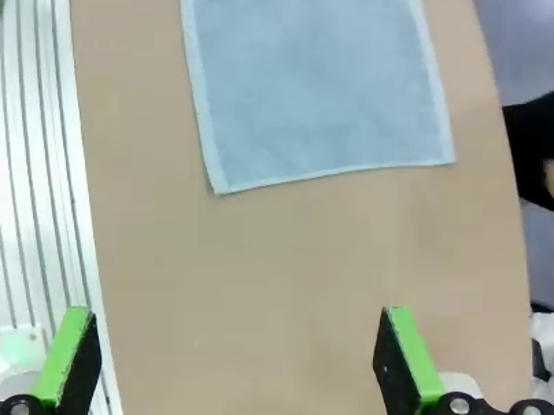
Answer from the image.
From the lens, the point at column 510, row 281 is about 68.3 centimetres away.
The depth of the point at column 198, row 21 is 60.7 centimetres.
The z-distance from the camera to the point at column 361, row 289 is 62.8 centimetres.
